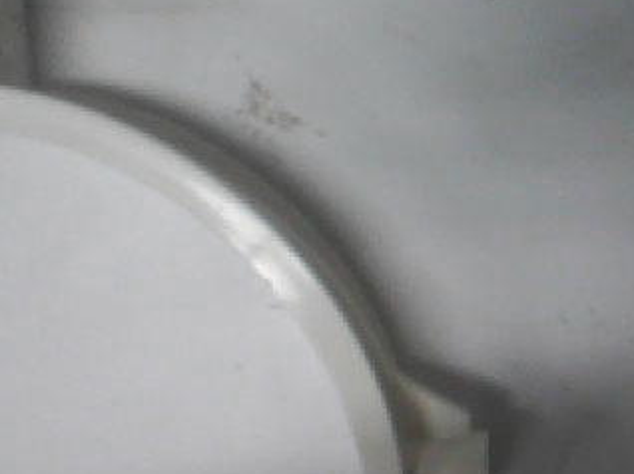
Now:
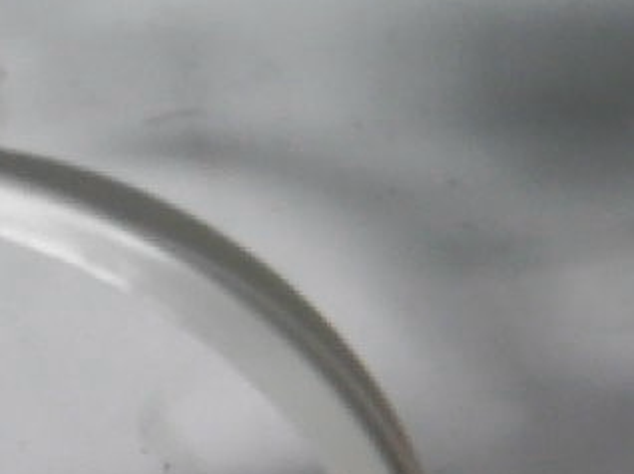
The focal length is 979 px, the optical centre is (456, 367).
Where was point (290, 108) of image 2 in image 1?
out of view
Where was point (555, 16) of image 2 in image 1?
out of view
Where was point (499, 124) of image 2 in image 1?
out of view
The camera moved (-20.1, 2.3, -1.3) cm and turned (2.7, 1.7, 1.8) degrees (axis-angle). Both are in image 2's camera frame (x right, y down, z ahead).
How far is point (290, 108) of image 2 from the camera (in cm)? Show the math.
In image 1: out of view, so can't triangulate
Depth ~ 15.9 cm
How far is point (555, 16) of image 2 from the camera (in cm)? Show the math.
In image 1: out of view, so can't triangulate
Depth ~ 15.8 cm
